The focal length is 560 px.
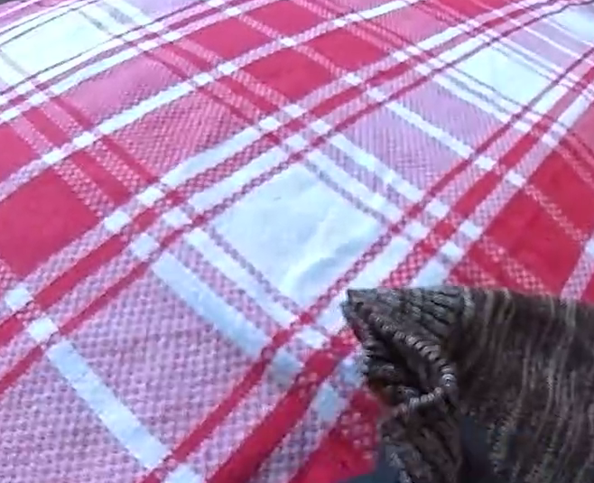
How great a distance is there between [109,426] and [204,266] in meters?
0.051

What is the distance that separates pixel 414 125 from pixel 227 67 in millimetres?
82

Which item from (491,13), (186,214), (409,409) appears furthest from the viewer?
(491,13)

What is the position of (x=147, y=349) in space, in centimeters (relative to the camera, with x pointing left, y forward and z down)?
(3.7, 12.8, 2.5)

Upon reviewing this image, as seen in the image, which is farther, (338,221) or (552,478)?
(338,221)

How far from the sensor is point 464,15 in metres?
0.307

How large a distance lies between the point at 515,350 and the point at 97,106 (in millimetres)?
164

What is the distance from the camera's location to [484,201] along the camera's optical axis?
0.609 feet

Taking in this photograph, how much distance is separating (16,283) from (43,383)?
0.032m

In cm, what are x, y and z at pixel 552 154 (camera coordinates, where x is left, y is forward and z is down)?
(-10.6, 21.4, -3.9)

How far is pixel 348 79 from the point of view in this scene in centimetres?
22.9

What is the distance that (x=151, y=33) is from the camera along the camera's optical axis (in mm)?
237

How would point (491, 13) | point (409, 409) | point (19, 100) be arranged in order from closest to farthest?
point (409, 409) → point (19, 100) → point (491, 13)

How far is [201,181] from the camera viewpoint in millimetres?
172

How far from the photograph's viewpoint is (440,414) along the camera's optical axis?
9.8cm

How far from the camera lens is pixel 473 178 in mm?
195

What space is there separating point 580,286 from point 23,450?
17.2cm

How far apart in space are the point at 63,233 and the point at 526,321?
13.0cm

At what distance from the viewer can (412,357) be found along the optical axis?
107mm

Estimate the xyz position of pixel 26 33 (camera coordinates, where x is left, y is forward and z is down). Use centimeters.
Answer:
(13.6, 23.2, -10.0)

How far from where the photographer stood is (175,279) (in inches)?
5.67

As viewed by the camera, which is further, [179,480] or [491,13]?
[491,13]
